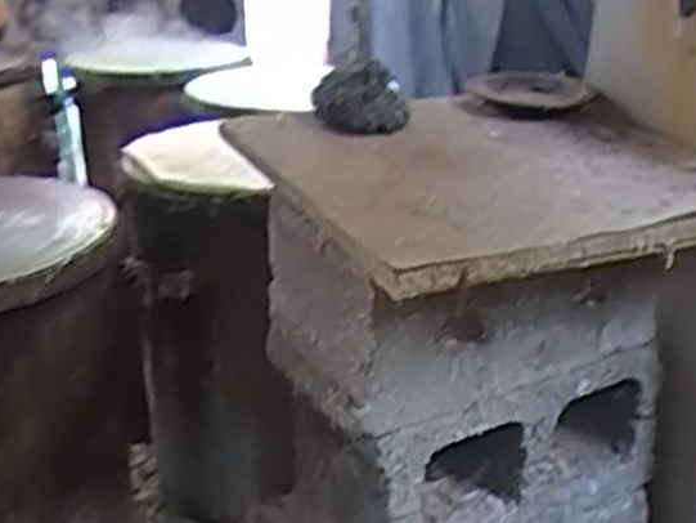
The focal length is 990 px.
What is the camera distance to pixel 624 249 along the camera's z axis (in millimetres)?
839

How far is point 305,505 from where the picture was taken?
108.0 centimetres

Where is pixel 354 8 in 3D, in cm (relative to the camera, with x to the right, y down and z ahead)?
(1.7, -64.6, 252.7)

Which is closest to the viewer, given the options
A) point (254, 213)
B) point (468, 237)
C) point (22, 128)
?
point (468, 237)

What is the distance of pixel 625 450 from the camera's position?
1.119 m

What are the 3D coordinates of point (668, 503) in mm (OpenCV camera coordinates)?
(372, 280, 1137)

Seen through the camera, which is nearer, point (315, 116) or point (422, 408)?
point (422, 408)

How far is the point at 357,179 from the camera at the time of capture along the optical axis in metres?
0.905

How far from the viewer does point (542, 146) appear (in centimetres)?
104.3

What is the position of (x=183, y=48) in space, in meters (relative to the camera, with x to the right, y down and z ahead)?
(-0.393, -0.509, 2.372)

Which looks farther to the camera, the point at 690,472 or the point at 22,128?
the point at 22,128

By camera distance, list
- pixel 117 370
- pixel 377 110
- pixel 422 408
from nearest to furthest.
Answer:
pixel 422 408 → pixel 377 110 → pixel 117 370

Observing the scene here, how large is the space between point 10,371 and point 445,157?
49.6cm

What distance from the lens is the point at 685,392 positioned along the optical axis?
107.6 cm

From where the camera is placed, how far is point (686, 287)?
103.0cm

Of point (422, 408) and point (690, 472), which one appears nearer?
point (422, 408)

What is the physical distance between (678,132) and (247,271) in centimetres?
57.5

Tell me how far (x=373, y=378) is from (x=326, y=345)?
0.073 m

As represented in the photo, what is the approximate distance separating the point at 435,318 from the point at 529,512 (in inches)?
12.01

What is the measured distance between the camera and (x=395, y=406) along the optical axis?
0.906 m

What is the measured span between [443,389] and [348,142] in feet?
0.942

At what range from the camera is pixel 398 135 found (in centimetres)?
107.9

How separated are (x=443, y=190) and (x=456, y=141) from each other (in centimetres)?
15.8
